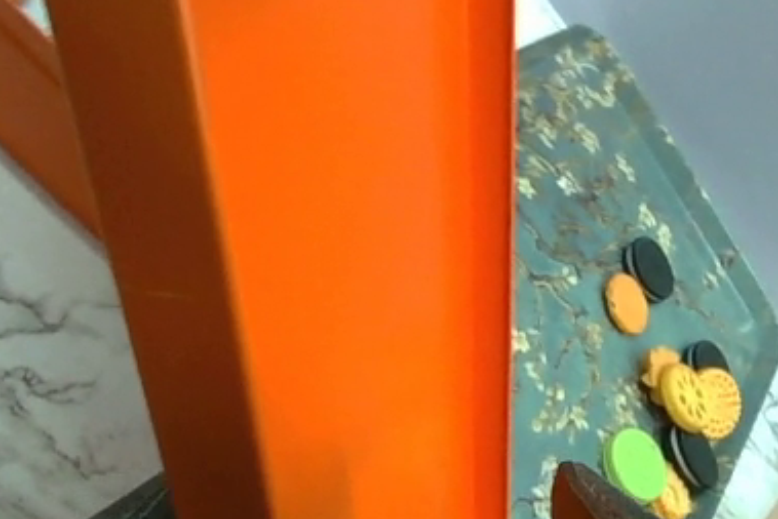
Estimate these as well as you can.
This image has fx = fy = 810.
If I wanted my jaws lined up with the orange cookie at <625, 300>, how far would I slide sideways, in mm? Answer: 146 millimetres to the right
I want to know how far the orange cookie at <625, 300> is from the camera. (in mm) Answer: about 523 millimetres
